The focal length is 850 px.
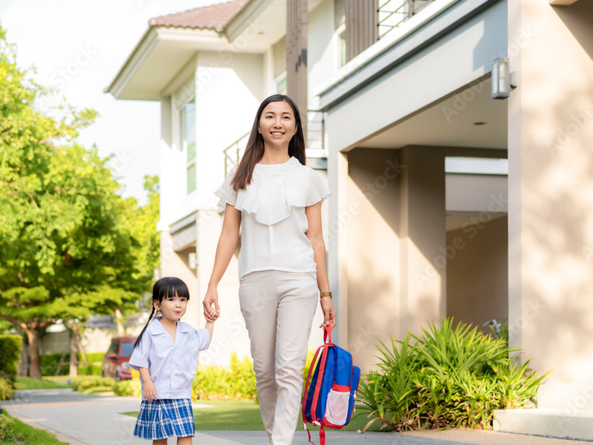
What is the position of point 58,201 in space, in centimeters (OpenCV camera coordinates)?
(-516, -46, 1820)

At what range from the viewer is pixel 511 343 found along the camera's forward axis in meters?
7.82

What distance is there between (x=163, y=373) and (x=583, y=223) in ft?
15.9

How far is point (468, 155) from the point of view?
13.2m

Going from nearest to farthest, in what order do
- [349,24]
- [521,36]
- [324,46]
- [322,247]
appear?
[322,247] < [521,36] < [349,24] < [324,46]

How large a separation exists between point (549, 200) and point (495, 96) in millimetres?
1092

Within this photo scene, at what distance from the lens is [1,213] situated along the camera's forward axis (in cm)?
1616

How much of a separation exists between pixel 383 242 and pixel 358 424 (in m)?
5.02

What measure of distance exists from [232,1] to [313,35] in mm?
5142

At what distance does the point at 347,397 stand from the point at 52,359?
134 feet

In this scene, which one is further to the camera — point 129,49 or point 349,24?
point 129,49

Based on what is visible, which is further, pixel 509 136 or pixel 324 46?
pixel 324 46

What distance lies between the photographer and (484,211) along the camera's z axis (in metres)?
15.7

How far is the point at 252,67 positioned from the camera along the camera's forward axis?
19.5 m

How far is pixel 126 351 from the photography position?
23.8 meters

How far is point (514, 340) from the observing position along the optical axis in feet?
25.5

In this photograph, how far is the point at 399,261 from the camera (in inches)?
509

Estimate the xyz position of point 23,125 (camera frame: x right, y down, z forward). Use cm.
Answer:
(-530, -188, 1627)

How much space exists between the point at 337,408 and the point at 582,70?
492 cm

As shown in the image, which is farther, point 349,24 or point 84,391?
point 84,391

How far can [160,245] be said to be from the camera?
69.7ft

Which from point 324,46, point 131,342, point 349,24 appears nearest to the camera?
point 349,24

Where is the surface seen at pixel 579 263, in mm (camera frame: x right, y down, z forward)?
(2608, 378, 7917)
